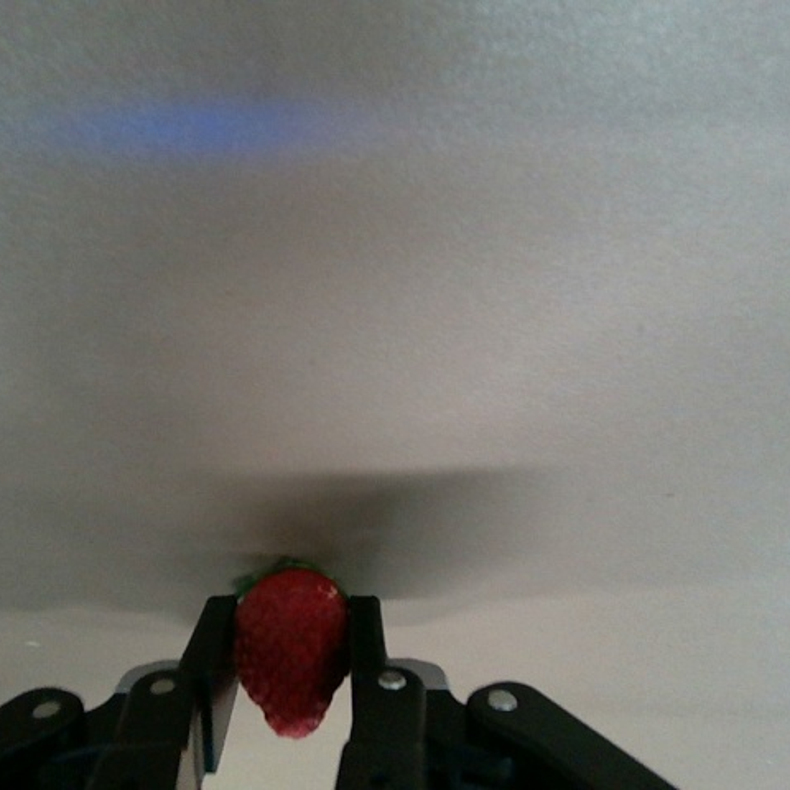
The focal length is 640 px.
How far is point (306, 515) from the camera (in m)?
0.15
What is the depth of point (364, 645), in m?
0.13
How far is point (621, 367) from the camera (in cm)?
12.5
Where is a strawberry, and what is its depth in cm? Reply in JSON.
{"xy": [292, 618], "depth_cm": 13.8}
